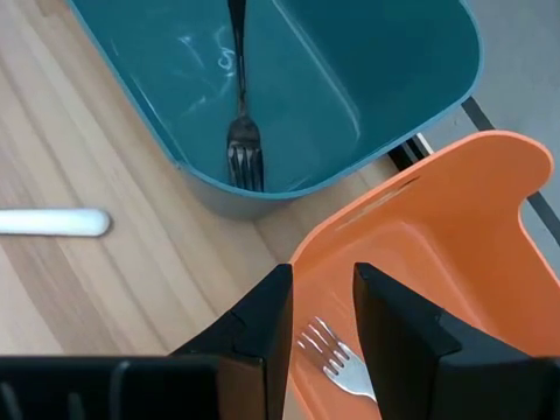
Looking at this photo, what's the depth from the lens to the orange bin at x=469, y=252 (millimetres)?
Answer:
Approx. 273 millimetres.
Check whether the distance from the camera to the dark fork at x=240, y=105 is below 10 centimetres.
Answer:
No.
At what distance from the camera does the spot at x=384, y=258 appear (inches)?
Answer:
Approx. 11.2 inches.
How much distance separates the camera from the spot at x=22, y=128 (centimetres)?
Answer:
Approx. 25.7 centimetres.
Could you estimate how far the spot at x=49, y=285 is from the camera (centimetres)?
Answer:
Approx. 23.7 centimetres.
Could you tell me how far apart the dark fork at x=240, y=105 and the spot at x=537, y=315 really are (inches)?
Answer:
Approx. 10.2 inches.
